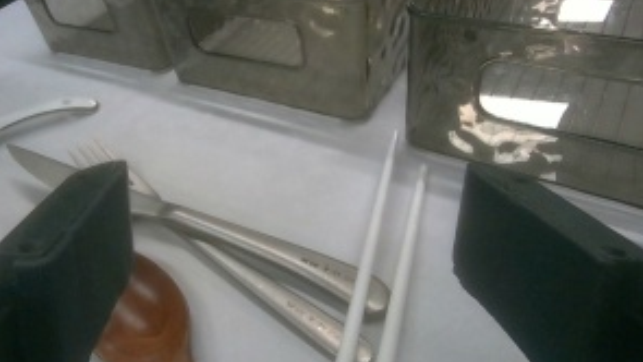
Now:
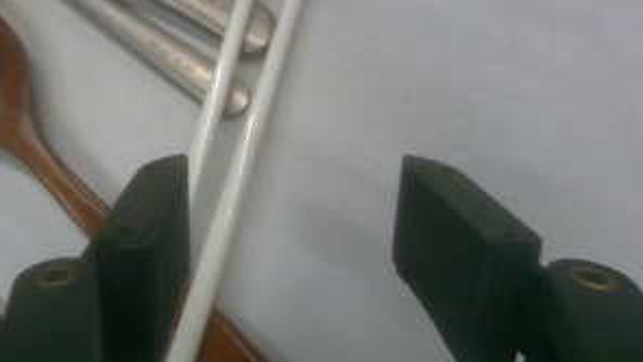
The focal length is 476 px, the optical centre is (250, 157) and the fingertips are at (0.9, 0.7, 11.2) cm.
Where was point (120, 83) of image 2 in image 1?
[260, 337]
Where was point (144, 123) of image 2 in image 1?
out of view
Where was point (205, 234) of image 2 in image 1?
out of view
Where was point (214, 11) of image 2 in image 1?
[339, 281]
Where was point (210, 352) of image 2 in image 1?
out of view
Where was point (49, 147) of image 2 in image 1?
out of view
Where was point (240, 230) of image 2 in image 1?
out of view
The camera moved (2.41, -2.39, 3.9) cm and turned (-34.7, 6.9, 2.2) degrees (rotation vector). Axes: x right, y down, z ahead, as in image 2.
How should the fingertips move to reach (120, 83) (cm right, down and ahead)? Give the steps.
Same point in image 1: (260, 337)
Lens distortion: small
With the camera's turn undone = (260, 337) rotated by (34.7, -6.9, -2.2) degrees = (203, 39)
Disparity in x = 203 − 120 = 83 px
Pixels from centre = 203 − 250 = -47 px
Depth = (focal length × move right − pixels from centre × move ahead) ÷ disparity = (476 × 2.41 − (-47) × 3.9) ÷ 83 = (1147.16 − (-183.3)) ÷ 83 = 1330.46 ÷ 83 = 16.0 cm
Right of the camera = (x − centre x) × depth ÷ focal length = (120 − 250) × 16.0 ÷ 476 = -4.4 cm
Down from the camera = (y − centre y) × depth ÷ focal length = (83 − 157) × 16.0 ÷ 476 = -2.5 cm
Offset = (right, down, depth) − fingertips = (-4.4, -2.5, 16.0) − (0.9, 0.7, 11.2) = (-5.3, -3.2, 4.8) cm
Between the fingers? no
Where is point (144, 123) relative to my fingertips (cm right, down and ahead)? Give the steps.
Same point in image 1: out of view, so can't triangulate
Estimated depth ≈ 15.4 cm
Right of the camera = (x − centre x) × depth ÷ focal length = (144 − 250) × 15.4 ÷ 476 = -3.4 cm
Down from the camera = (y − centre y) × depth ÷ focal length = (123 − 157) × 15.4 ÷ 476 = -1.1 cm
Offset = (right, down, depth) − fingertips = (-3.4, -1.1, 15.4) − (0.9, 0.7, 11.2) = (-4.3, -1.8, 4.2) cm
Between the fingers? no
